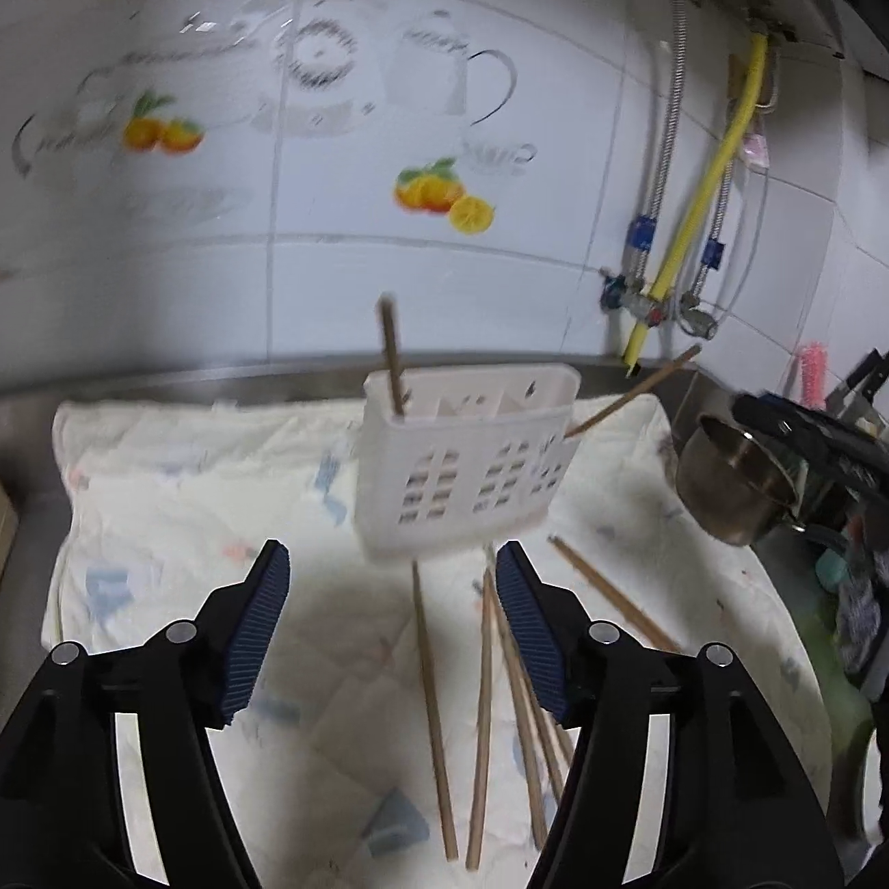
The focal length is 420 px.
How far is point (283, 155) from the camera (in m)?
0.27
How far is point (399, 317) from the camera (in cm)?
38.6
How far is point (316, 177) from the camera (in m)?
0.28
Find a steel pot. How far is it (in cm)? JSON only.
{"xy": [732, 485], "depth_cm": 35.9}
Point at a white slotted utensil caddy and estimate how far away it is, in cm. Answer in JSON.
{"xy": [477, 458], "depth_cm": 29.1}
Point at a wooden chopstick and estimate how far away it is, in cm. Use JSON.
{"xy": [648, 383], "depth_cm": 29.1}
